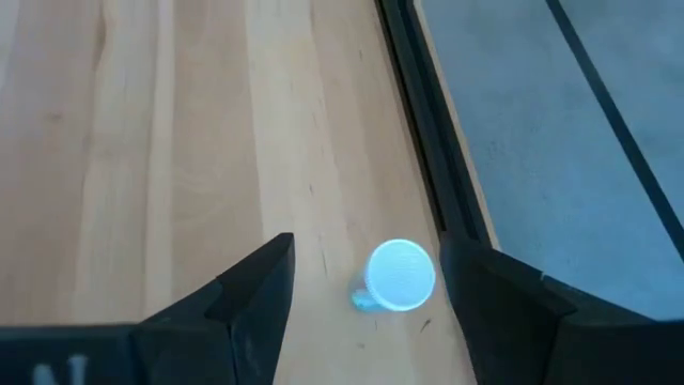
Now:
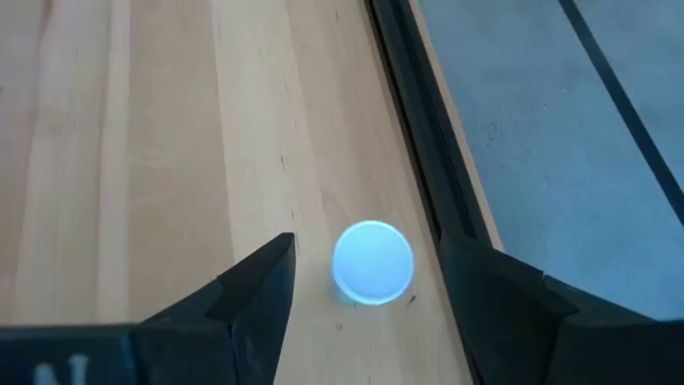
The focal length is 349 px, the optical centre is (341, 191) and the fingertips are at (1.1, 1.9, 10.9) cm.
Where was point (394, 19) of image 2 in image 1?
[413, 57]
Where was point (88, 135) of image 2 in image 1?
[137, 159]
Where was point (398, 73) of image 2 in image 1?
[414, 102]
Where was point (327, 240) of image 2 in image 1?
[353, 261]
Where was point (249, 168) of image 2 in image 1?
[281, 194]
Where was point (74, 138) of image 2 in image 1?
[124, 161]
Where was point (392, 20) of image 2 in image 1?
[410, 55]
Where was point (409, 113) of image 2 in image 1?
[426, 144]
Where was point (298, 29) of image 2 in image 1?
[325, 64]
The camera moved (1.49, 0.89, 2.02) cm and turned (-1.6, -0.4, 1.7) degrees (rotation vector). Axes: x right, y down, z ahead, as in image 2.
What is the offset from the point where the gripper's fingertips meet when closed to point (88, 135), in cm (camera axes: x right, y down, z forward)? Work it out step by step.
Same point in image 1: (137, 159)
Lens distortion: small
With the camera's turn undone = (137, 159) rotated by (1.6, 0.4, -1.7) degrees = (139, 155)
Parallax in x = 139 - 88 = 51 px
Pixels from centre = 139 - 341 = -202 px
Depth = (focal length * move right - pixels from centre * move ahead) / parallax = (349 * 1.49 - (-202) * 2.02) / 51 = (520.01 - (-408.04)) / 51 = 928.05 / 51 = 18.2 cm
Right of the camera ≈ -13.4 cm
Down from the camera ≈ -3.0 cm
From the fingertips = (right, down, depth) - fingertips = (-13.4, -3.0, 18.2) - (1.1, 1.9, 10.9) = (-14.5, -4.9, 7.3) cm
If I closed now, would that point be between the fingertips? no
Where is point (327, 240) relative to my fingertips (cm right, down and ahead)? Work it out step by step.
Same point in image 1: (353, 261)
Lens distortion: small
With the camera's turn undone = (353, 261) rotated by (1.6, 0.4, -1.7) degrees = (357, 251)
Parallax in x = 357 - 327 = 30 px
Pixels from centre = 357 - 341 = 16 px
Depth = (focal length * move right - pixels from centre * move ahead) / parallax = (349 * 1.49 - 16 * 2.02) / 30 = (520.01 - 32.32) / 30 = 487.69 / 30 = 16.3 cm
Right of the camera = (x - centre x) * depth / focal length = (327 - 341) * 16.3 / 349 = -0.7 cm
Down from the camera = (y - centre y) * depth / focal length = (240 - 191) * 16.3 / 349 = 2.3 cm
From the fingertips = (right, down, depth) - fingertips = (-0.7, 2.3, 16.3) - (1.1, 1.9, 10.9) = (-1.8, 0.4, 5.4) cm
If I closed now, would that point be between the fingertips? no
